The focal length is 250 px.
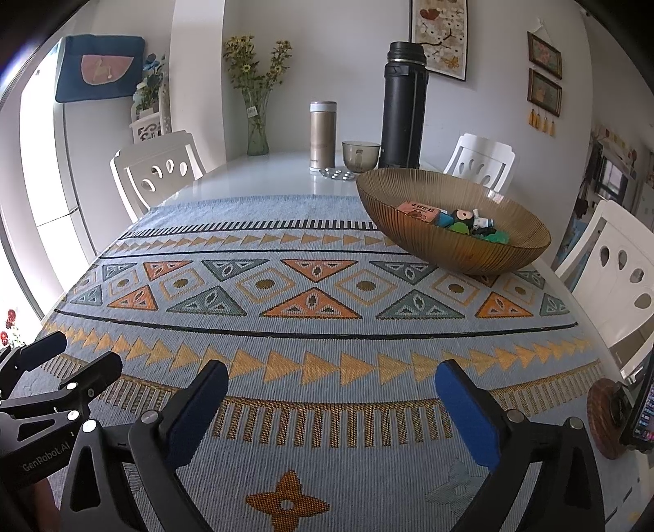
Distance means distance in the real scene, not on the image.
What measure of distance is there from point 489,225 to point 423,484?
0.342m

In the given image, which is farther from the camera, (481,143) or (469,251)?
(481,143)

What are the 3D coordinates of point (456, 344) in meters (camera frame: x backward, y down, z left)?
(-0.186, 0.044, -0.105)

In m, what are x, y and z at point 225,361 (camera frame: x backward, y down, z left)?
(-0.170, 0.053, 0.078)

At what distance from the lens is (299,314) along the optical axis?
0.695 ft

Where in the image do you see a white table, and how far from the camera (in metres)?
(262,176), 0.573 metres

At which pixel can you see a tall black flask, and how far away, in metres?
(403, 107), 0.456 metres

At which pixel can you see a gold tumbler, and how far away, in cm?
[323,135], 55.6 cm

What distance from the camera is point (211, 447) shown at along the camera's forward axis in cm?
12.0

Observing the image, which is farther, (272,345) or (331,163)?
(331,163)

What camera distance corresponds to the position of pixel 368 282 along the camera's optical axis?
24.8cm

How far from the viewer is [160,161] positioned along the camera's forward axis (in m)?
0.583

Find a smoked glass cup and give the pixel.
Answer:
(361, 156)

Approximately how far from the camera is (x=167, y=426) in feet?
0.186

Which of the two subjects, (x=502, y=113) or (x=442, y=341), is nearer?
(x=442, y=341)

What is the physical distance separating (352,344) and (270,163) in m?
0.727

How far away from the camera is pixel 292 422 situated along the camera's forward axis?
0.138m

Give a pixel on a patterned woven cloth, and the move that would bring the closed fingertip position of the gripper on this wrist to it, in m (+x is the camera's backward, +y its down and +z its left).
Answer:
(311, 287), offset (-0.112, -0.040, 0.019)

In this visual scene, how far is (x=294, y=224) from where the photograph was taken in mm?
345

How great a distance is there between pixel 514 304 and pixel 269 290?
0.263 metres

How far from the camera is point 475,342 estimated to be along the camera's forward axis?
18.7 cm

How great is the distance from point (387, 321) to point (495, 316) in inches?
4.60
